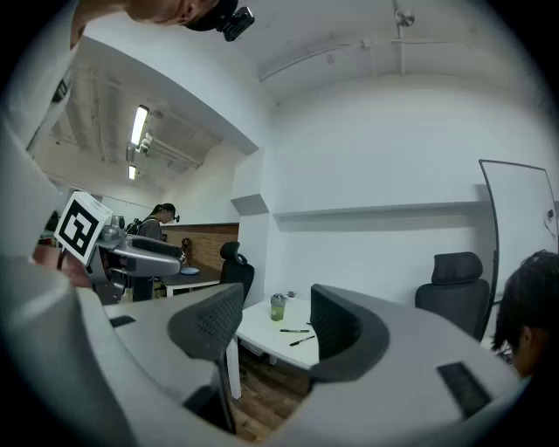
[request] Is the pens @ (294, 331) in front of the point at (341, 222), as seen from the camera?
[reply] yes
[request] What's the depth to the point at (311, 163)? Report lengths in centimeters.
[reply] 110.0
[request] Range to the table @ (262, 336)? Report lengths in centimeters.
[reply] 49.1
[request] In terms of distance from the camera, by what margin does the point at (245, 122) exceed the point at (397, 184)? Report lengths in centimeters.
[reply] 38.4
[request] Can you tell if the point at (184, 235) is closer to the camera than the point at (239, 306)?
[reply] no
